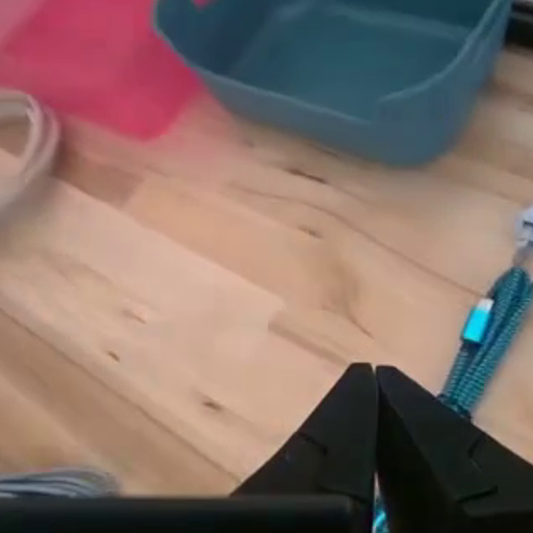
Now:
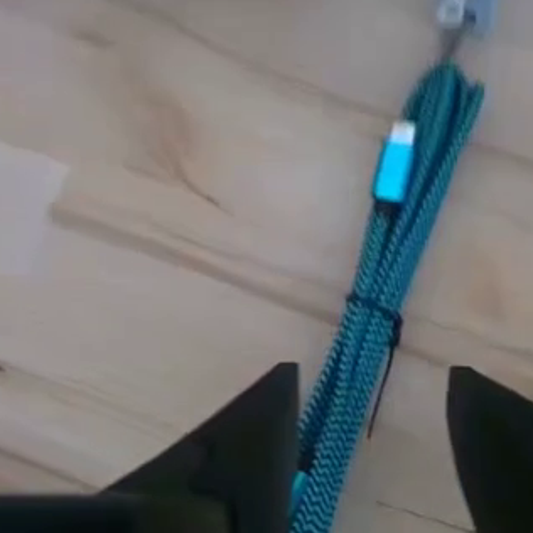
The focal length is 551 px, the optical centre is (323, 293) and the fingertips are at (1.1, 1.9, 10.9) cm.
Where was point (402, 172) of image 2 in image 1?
[481, 326]
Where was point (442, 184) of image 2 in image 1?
[507, 337]
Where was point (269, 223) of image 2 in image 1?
[396, 347]
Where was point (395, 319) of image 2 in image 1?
[467, 415]
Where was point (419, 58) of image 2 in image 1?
[501, 263]
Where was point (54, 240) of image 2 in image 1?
[270, 342]
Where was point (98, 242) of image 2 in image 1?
[294, 346]
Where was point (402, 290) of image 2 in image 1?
[473, 398]
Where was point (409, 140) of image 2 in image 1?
[488, 309]
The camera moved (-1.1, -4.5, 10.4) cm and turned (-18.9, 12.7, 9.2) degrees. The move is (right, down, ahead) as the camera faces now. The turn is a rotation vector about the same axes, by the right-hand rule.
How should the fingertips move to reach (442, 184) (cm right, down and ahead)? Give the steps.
Match in image 1: (507, 337)
Lens distortion: small
With the camera's turn undone = (507, 337) rotated by (18.9, -12.7, -9.2) degrees = (372, 134)
Shift in x = 372 - 442 = -70 px
Pixels from centre = 372 - 323 = 49 px
Depth = (focal length * move right - pixels from centre * move ahead) / shift = (551 * (-1.1) - 49 * 10.4) / (-70) = (-606.1 - 509.6) / (-70) = -1115.7 / (-70) = 15.9 cm
Right of the camera = (x - centre x) * depth / focal length = (442 - 323) * 15.9 / 551 = 3.4 cm
Down from the camera = (y - centre y) * depth / focal length = (184 - 293) * 15.9 / 551 = -3.1 cm
Offset = (right, down, depth) - fingertips = (3.4, -3.1, 15.9) - (1.1, 1.9, 10.9) = (2.3, -5.0, 5.0) cm
Between the fingers? no
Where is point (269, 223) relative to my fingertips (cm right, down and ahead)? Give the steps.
Match in image 1: (396, 347)
Lens distortion: small
With the camera's turn undone = (396, 347) rotated by (18.9, -12.7, -9.2) degrees = (266, 160)
Shift in y = 160 - 223 = -63 px
Pixels from centre = 160 - 293 = -133 px
Depth = (focal length * move down - pixels from centre * move ahead) / shift = (551 * (-4.5) - (-133) * 10.4) / (-63) = (-2479.5 - (-1383.2)) / (-63) = -1096.3 / (-63) = 17.4 cm
Right of the camera = (x - centre x) * depth / focal length = (269 - 323) * 17.4 / 551 = -1.7 cm
Down from the camera = (y - centre y) * depth / focal length = (223 - 293) * 17.4 / 551 = -2.2 cm
Offset = (right, down, depth) - fingertips = (-1.7, -2.2, 17.4) - (1.1, 1.9, 10.9) = (-2.8, -4.1, 6.5) cm
Between the fingers? no
